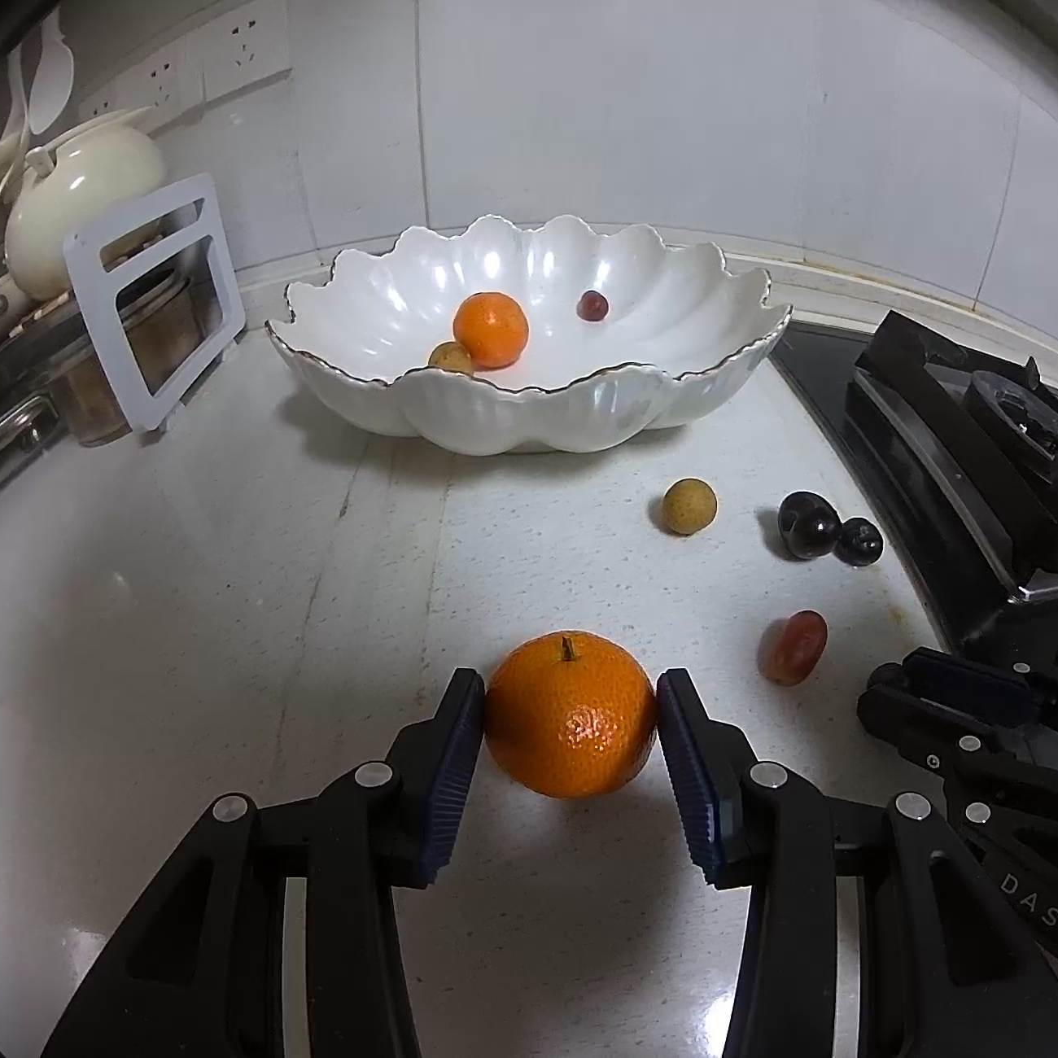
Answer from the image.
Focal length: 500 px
If a function returns true when its first argument is nearer the camera, does `check(the tan round longan, the stemmed orange mandarin at pixel x=570, y=712)` return true?
Options: yes | no
-> no
Suppose the picture is drawn on a screen starting at its top row. Which shows up first, the stemmed orange mandarin at pixel x=570, y=712 or the tan round longan?
Options: the stemmed orange mandarin | the tan round longan
-> the tan round longan
Seen through the back of a slide of this image, which side holds the tan round longan, left or right?
Options: left | right
-> left
